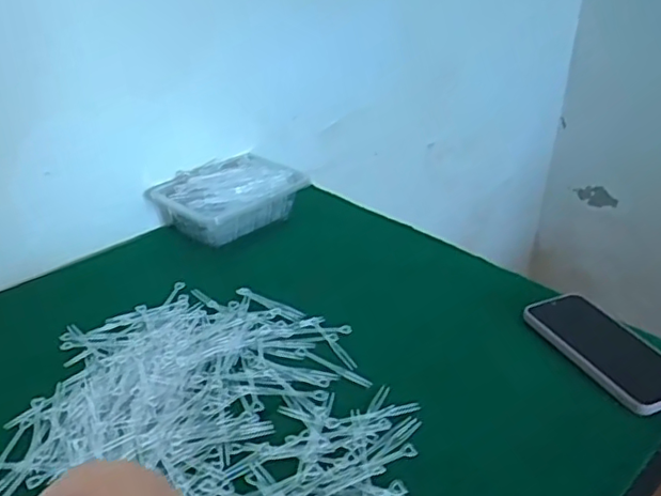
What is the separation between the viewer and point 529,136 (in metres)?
1.412

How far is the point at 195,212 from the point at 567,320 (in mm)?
421

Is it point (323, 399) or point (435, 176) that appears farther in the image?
point (435, 176)

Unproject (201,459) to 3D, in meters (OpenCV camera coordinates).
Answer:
(-0.102, 0.166, 0.507)

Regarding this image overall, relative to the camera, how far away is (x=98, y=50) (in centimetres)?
81.3

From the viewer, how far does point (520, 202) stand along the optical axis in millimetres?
1529

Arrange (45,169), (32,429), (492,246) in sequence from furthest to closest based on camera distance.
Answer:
1. (492,246)
2. (45,169)
3. (32,429)

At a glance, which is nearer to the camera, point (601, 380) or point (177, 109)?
point (601, 380)

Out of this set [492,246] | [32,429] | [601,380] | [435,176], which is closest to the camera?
[32,429]

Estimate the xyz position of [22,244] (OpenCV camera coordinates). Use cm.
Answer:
(-38.0, -0.5, 78.8)

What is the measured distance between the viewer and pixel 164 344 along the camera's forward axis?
24.31 inches

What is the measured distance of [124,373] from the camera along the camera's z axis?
0.581m

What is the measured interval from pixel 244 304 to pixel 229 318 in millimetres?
29

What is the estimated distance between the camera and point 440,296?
0.699 meters

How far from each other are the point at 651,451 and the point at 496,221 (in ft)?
3.130

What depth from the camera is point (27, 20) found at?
2.604ft

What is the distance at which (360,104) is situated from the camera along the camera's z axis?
3.816ft

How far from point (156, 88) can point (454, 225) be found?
755 mm

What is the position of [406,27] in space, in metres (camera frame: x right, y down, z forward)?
(0.127, -0.369, 1.091)

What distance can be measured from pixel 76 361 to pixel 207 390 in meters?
0.137

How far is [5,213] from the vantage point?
0.786 m

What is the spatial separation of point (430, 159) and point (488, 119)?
0.441 ft

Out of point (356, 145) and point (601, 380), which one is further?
point (356, 145)
